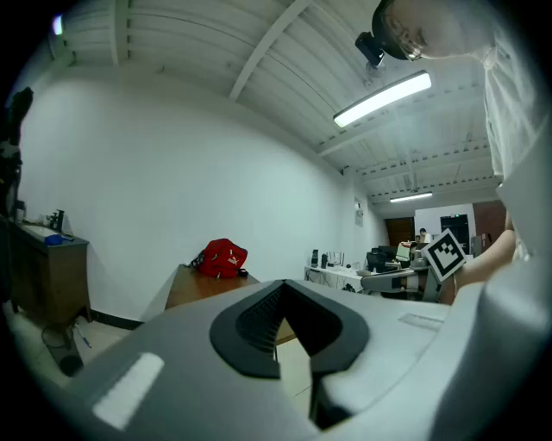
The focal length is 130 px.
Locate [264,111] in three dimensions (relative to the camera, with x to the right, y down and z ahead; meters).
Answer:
(-0.213, -1.619, 1.605)

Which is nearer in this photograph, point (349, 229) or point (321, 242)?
point (321, 242)

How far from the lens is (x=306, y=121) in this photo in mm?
1729

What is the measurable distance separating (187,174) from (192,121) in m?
0.628

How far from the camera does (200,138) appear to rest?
1084mm

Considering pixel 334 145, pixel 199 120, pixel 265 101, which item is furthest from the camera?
pixel 334 145

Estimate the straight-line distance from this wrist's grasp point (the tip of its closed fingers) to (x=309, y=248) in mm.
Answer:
1866

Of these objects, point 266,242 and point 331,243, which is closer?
point 266,242

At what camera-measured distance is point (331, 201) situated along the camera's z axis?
2.357 meters

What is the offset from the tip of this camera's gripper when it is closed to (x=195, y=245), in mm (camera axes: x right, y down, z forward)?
(-749, 179, 925)

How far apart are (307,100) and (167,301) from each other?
2355 millimetres

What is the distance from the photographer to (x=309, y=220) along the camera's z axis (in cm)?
192.5

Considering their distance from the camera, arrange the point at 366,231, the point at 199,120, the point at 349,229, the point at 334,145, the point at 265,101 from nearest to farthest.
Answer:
the point at 199,120 → the point at 265,101 → the point at 334,145 → the point at 349,229 → the point at 366,231

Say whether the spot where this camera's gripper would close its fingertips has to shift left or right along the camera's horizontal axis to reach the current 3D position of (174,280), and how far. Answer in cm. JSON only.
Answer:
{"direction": "left", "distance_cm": 63.2}

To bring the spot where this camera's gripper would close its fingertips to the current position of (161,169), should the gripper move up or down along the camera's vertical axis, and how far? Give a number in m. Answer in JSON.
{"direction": "up", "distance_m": 0.504}

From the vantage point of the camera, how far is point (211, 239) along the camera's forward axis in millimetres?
1127

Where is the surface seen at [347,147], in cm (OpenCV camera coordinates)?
(131.9, -139.7, 215.6)

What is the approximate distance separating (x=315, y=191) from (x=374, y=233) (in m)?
3.622

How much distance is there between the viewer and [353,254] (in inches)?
91.81

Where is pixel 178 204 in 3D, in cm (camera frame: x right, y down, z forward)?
(-87.7, -13.4, 97.0)

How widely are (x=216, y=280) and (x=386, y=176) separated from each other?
373.8 cm

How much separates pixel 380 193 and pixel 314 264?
388.4 cm

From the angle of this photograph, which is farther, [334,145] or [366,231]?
[366,231]

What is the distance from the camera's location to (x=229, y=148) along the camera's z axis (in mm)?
1268

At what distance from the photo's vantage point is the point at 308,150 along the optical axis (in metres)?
2.077

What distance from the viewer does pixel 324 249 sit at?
2.114 meters

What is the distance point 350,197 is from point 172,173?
116.31 inches
